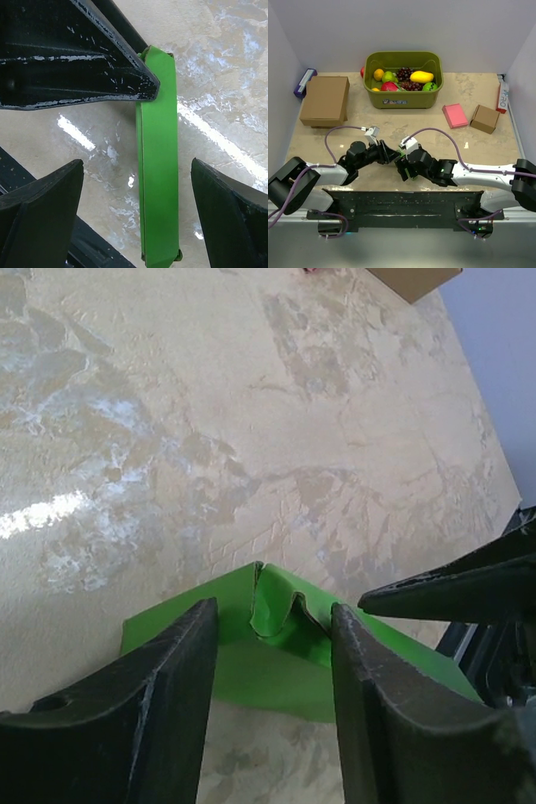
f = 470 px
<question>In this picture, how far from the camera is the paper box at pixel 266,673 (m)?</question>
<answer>0.171 metres</answer>
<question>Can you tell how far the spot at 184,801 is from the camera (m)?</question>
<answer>0.098 metres</answer>
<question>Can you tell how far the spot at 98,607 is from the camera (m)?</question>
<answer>0.191 metres</answer>
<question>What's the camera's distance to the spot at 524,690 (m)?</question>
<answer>0.436 metres</answer>
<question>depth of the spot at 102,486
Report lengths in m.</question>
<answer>0.205 metres</answer>
